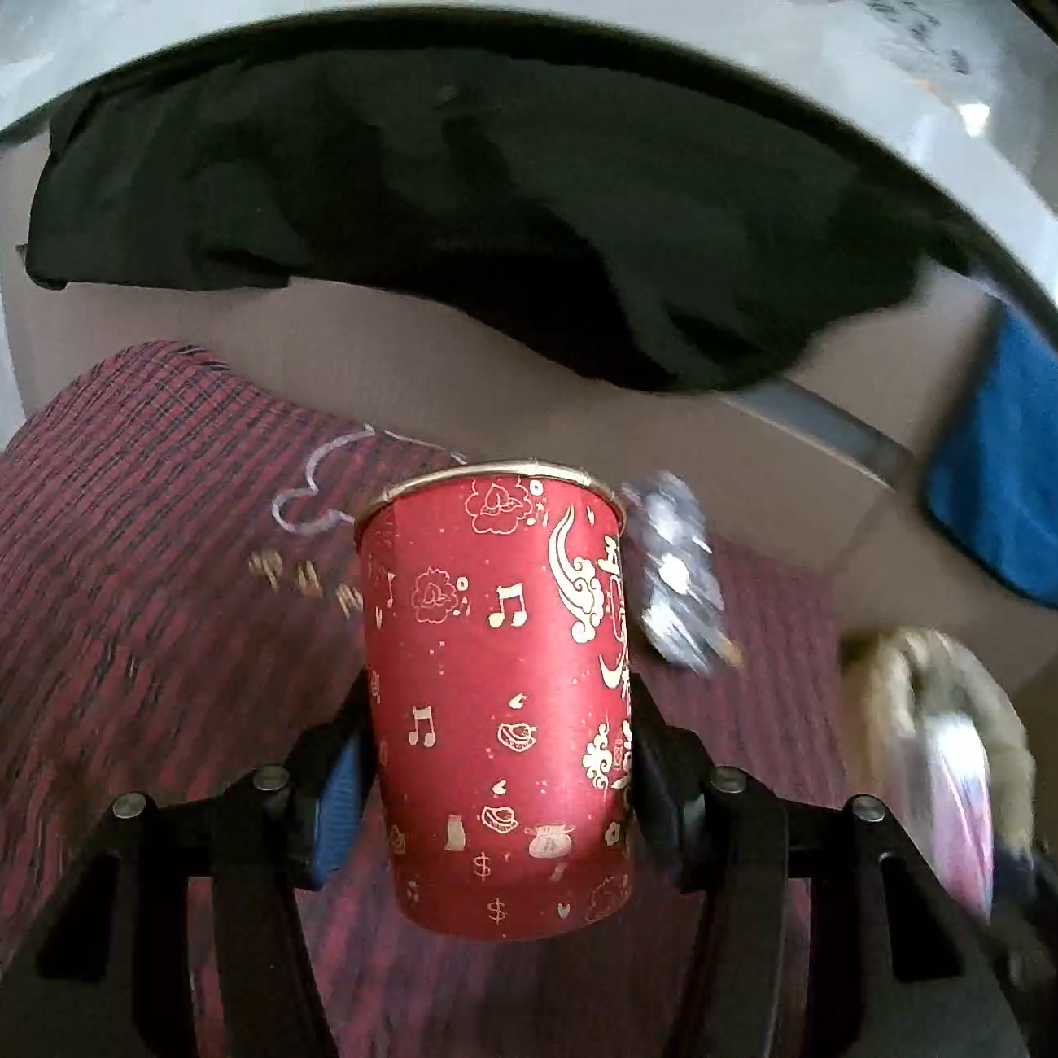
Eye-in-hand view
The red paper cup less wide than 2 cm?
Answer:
no
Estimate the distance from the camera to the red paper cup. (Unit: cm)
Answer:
About 7.9 cm.
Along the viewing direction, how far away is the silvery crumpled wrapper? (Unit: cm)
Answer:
Approximately 24.1 cm.
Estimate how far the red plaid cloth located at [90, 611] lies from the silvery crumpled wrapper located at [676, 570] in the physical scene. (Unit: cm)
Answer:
My estimate is 29.9 cm.
